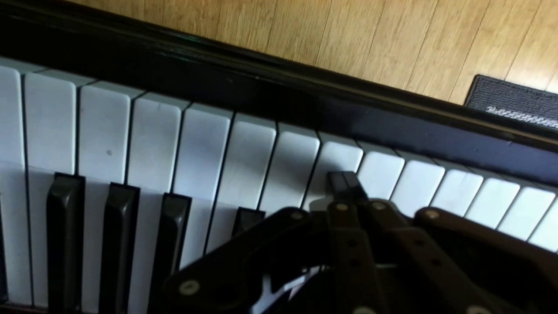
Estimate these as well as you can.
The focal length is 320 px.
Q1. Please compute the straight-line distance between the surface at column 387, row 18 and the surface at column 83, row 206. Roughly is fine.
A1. Approx. 814 mm.

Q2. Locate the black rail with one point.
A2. column 279, row 96

